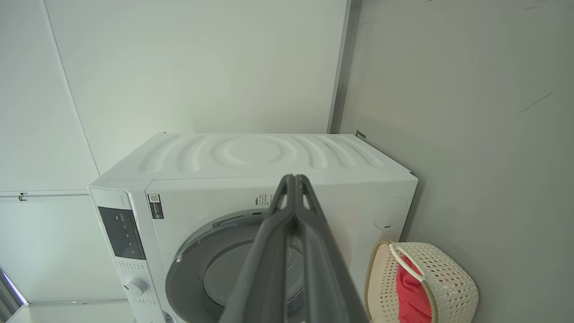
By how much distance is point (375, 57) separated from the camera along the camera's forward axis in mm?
590

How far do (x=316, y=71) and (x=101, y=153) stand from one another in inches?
28.31

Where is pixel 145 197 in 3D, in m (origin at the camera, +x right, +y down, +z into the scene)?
(-0.228, 0.060, 0.358)

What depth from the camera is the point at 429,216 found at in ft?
1.428

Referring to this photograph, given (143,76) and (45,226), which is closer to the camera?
(143,76)

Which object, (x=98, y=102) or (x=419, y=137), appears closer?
(x=419, y=137)

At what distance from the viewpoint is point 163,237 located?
392mm

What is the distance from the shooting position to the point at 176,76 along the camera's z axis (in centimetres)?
62.4

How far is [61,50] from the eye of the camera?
1.803ft

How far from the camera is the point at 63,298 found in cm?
95.3

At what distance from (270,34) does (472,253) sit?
26.90 inches

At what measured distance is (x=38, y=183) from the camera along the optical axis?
692 mm

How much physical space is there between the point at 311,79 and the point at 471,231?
0.553 meters

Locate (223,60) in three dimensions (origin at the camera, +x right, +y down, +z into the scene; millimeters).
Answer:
(-177, -288, 628)

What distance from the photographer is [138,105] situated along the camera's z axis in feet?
2.085

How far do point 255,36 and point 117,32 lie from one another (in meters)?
0.358

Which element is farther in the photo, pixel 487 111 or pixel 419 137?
pixel 419 137
